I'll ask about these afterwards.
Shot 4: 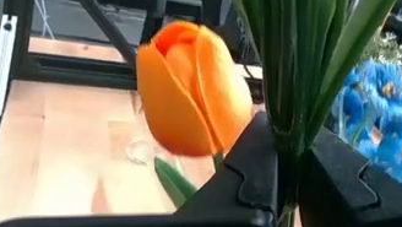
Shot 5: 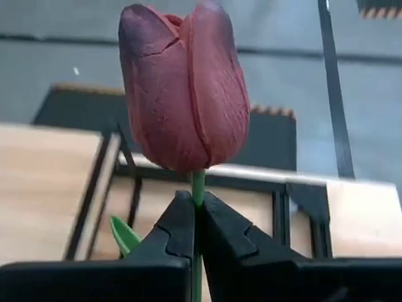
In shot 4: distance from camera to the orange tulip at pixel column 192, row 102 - 5 in
